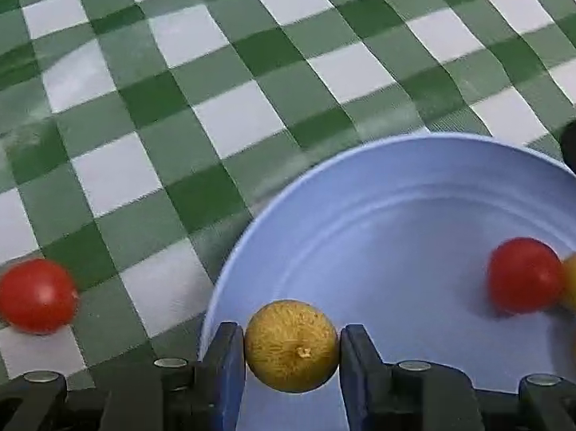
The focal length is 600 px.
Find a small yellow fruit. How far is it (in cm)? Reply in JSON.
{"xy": [291, 340], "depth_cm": 14.4}
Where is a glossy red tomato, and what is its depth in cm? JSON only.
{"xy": [38, 297], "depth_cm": 21.4}
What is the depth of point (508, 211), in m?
0.250
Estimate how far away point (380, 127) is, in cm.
27.5
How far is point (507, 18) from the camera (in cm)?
32.0
